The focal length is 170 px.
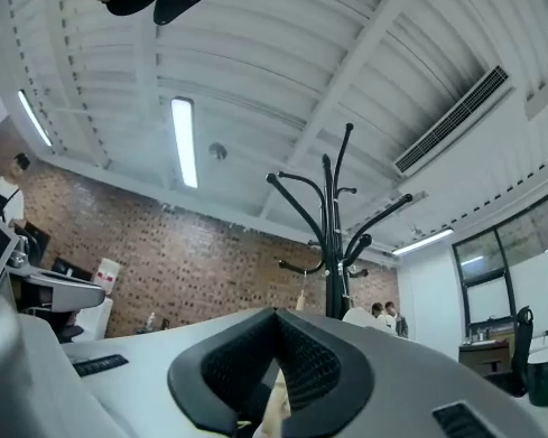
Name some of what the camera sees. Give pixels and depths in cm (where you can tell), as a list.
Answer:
- hanger (274, 407)
- stand (333, 238): 44.5 cm

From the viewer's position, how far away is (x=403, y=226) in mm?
3596

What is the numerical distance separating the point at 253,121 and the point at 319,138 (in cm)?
90.3

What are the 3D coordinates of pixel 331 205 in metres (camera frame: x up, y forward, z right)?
(0.041, 0.502, 0.173)

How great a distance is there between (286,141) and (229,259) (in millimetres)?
2337

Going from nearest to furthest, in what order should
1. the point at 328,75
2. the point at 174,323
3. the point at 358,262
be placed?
the point at 328,75, the point at 174,323, the point at 358,262

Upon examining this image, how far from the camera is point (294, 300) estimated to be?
3.301 m

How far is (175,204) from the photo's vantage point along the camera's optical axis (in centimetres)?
334.3

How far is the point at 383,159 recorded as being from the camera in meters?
2.186

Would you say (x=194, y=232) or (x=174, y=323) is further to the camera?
(x=194, y=232)

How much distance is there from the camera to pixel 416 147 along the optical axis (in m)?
1.633

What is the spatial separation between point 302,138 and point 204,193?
2517mm

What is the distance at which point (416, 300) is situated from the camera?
3.917 metres

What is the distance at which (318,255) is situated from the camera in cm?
403.3

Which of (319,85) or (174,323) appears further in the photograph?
(174,323)

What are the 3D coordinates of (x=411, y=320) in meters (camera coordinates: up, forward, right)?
(-2.981, 3.769, 4.074)

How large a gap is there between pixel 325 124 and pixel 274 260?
8.790 ft

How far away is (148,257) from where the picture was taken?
267.8 cm
